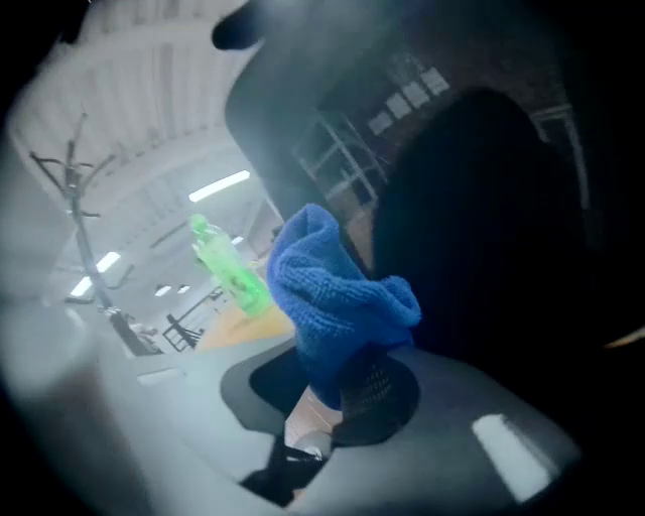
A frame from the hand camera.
(1) Along the viewing direction, how far away is the surface at (354, 372) (mm)?
Solution: Approximately 71 millimeters.
(2) At what distance from the camera does the surface at (371, 329) appear (mm)?
Solution: Approximately 65 millimeters.
(3) What's the depth of the surface at (254, 297) in this frame (mm)?
Solution: Approximately 258 millimeters.
(4) Can you tell how far the surface at (392, 346) is from the camera (mm)?
Solution: Approximately 68 millimeters.
(5) Estimate the true distance between the surface at (392, 346) and the surface at (354, 364). In mm, please.
Solution: Approximately 22 millimeters.
(6) How far from the surface at (357, 361) is the surface at (192, 219) (mm)?
Solution: Approximately 348 millimeters.
(7) Calculate the distance from the surface at (354, 372) to the surface at (254, 297). In mm, please.
Solution: Approximately 236 millimeters.
